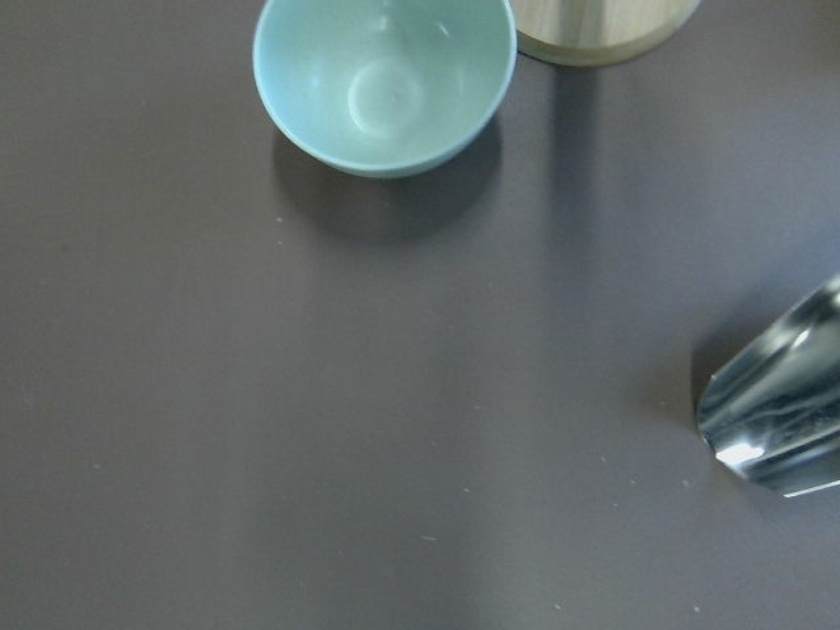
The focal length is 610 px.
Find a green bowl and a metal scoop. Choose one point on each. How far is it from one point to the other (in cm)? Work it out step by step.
Green bowl: pixel (381, 85), depth ≈ 35.3 cm
Metal scoop: pixel (768, 410), depth ≈ 30.3 cm
Offset across the image ≈ 26.7 cm
Depth offset = 35.3 - 30.3 = 5.0 cm
Total distance = sqrt(offset across the image^2 + depth offset^2) = sqrt(26.7^2 + 5.0^2) = 27.2 cm
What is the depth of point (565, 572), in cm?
31.6
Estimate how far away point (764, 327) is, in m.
0.326
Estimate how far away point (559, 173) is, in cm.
34.8
